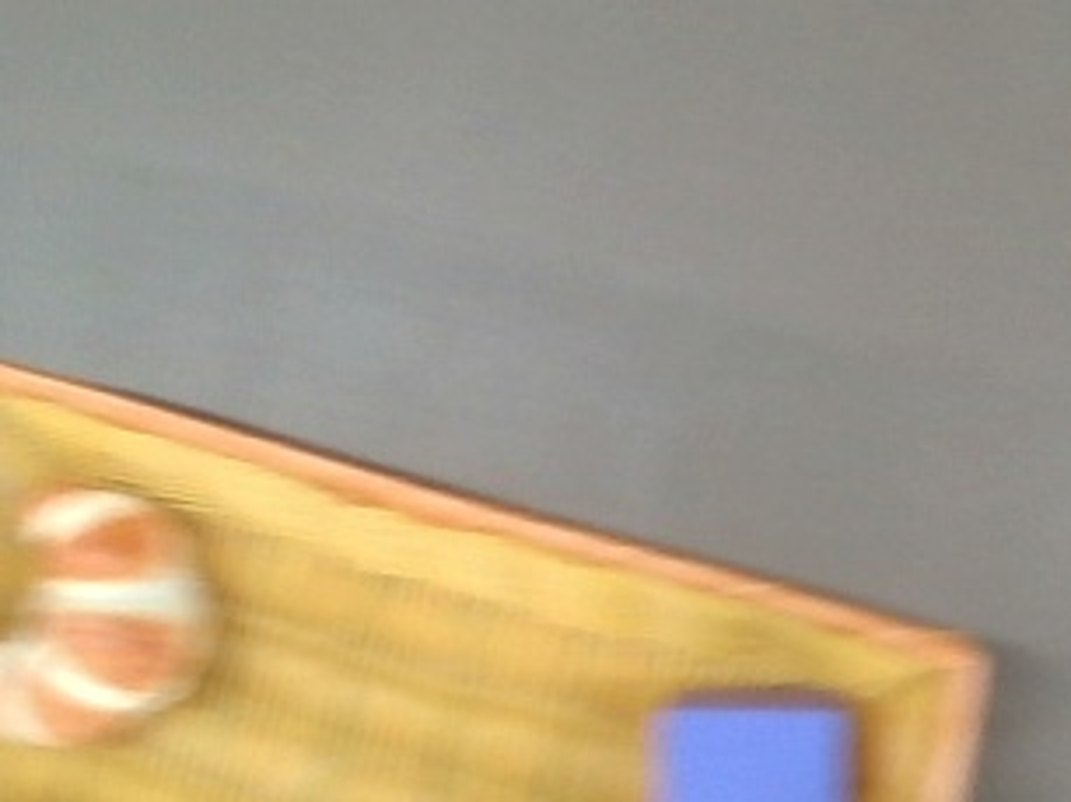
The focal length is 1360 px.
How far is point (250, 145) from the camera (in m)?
0.546
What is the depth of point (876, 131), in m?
0.532
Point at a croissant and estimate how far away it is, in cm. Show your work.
Pixel: (85, 625)
Edge pixels: (42, 744), (156, 504)
Size in the image = √((156 − 42)² + (744 − 504)²) = 266 px
Real size ≈ 9.7 cm
Distance = focal length × real size / size in the image = 1360 × 9.7 / 266 = 49.6 cm
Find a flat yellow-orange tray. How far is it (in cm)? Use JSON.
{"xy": [379, 656], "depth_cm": 53.1}
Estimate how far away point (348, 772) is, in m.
0.529
